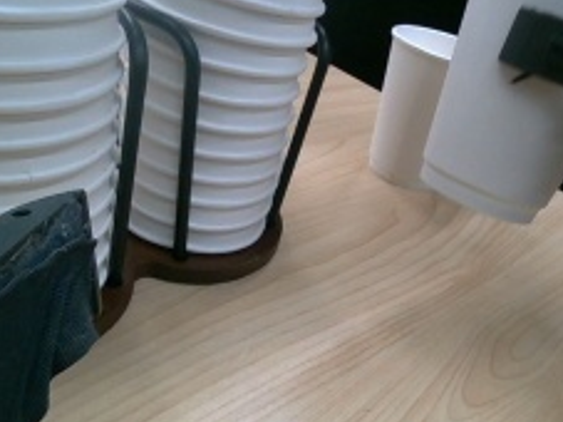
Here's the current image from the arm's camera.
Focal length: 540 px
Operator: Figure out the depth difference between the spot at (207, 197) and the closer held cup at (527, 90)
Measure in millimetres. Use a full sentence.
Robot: Measured from the camera, the spot at (207, 197) sits behind the held cup at (527, 90) by 52 mm.
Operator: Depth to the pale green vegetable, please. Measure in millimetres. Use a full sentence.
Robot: There isn't a pale green vegetable in this view.
